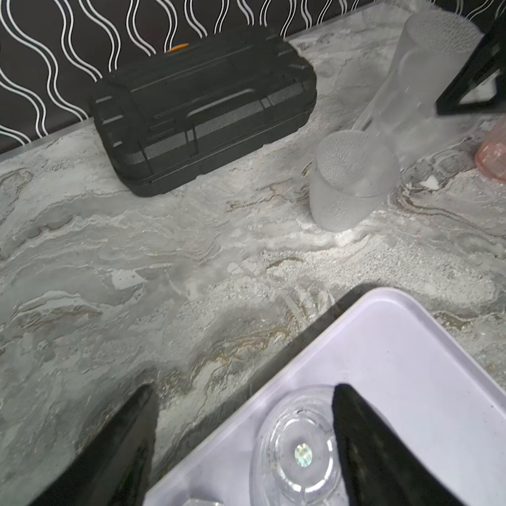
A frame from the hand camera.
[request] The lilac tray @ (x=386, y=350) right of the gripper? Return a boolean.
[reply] True
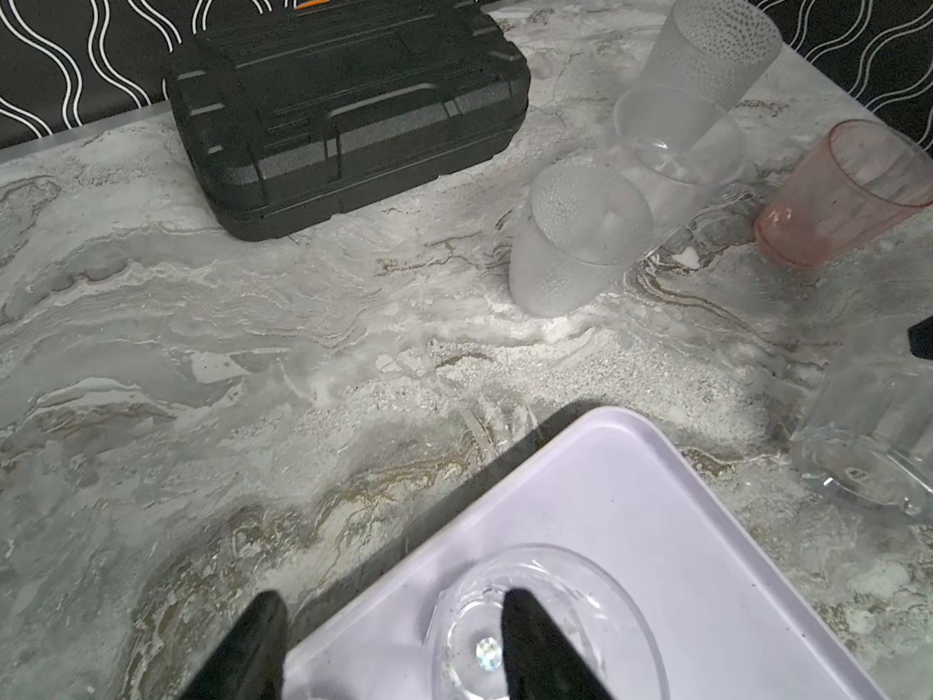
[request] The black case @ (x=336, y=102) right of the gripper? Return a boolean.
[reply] False
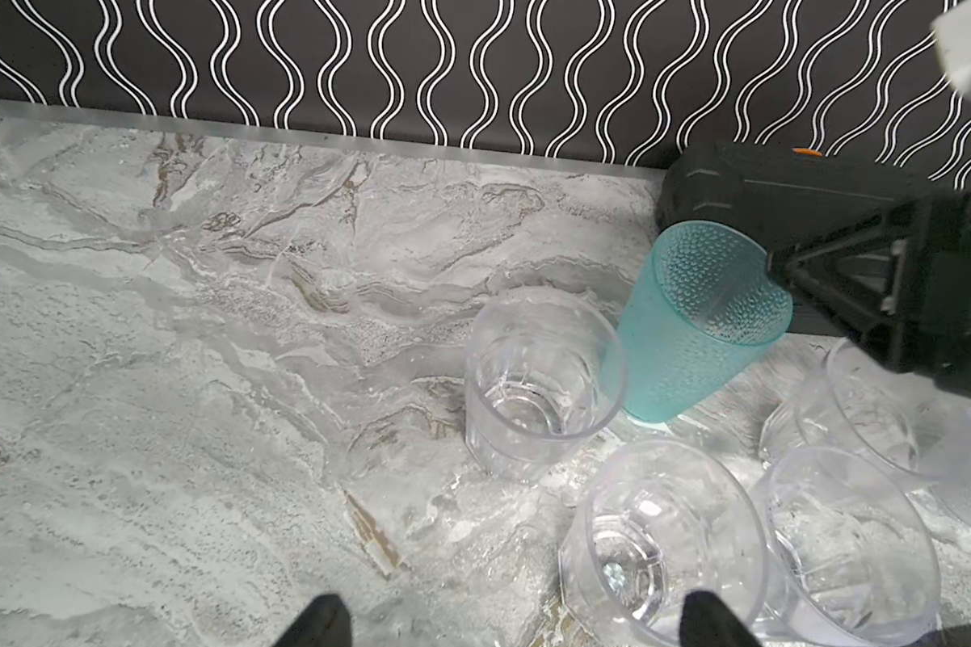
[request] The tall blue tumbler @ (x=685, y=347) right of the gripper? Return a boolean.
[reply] True
